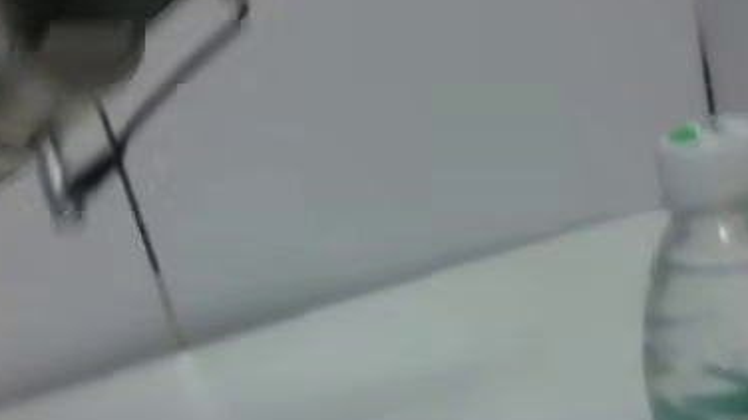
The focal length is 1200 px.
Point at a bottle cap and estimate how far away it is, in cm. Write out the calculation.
Position in the image: (707, 158)
Edge pixels: (704, 120), (717, 207)
Apparent span = √((717 − 704)² + (207 − 120)²) = 88 px
Physical span ≈ 2.8 cm
Distance from the camera = focal length × physical span / apparent span = 1200 × 2.8 / 88 = 38.2 cm
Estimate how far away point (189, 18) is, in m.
0.75
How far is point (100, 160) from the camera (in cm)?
75.9
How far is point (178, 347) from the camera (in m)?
0.82
